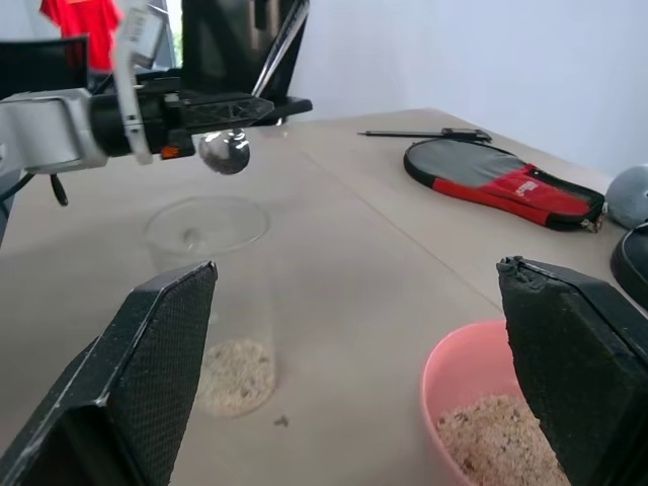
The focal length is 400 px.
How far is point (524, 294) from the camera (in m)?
0.085
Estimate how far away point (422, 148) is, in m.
0.610
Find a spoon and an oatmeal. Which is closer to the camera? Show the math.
Spoon: pixel (225, 151), depth: about 34.6 cm
Oatmeal: pixel (235, 376), depth: about 26.9 cm
Compare the depths: 26.9 < 34.6
Answer: oatmeal
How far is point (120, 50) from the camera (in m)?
0.266
